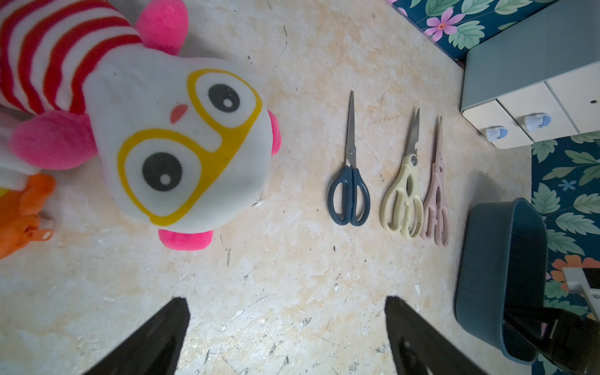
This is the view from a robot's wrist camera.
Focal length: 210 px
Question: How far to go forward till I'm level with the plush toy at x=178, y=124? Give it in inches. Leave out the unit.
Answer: 2.3

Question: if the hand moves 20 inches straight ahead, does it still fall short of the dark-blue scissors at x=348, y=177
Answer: no

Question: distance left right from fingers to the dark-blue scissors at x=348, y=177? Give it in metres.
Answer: 0.074 right

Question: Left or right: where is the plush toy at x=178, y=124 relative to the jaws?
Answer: left

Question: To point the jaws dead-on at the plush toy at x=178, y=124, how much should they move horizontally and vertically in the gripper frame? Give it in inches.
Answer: 2.5 left, then 2.6 up

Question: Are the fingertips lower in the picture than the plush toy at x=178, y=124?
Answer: yes

